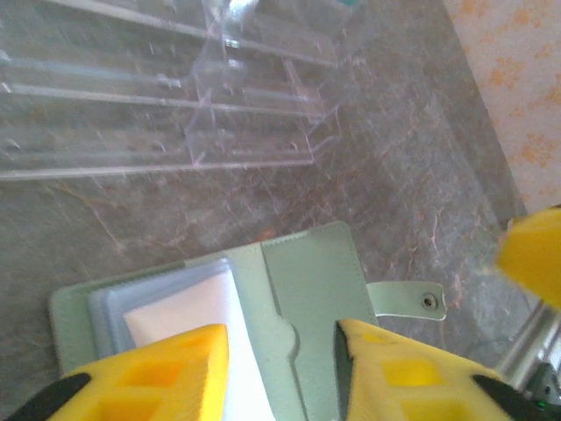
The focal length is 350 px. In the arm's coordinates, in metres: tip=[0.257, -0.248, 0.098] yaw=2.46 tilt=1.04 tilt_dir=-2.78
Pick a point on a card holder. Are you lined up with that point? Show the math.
Card holder: pixel (307, 289)
Where the gripper would land if it went straight down: (160, 344)
Error right in the image ≈ 0.079 m
Error up in the image ≈ 0.031 m
Image right, in the arm's axes = (cos(yaw), sin(yaw)) = (cos(2.46), sin(2.46)) = (-0.777, 0.630)
Image up, in the arm's axes = (-sin(yaw), cos(yaw)) = (-0.630, -0.777)
Move = error right · image right + error up · image up = 0.079 · (-0.777, 0.630) + 0.031 · (-0.630, -0.777) = (-0.081, 0.026) m
New position = tip + move = (0.257, -0.248) + (-0.081, 0.026) = (0.176, -0.222) m
Length of the move = √((-0.081)² + 0.026²) = 0.085 m
Lined up (within 0.02 m)? 0.085 ≥ 0.02, so no
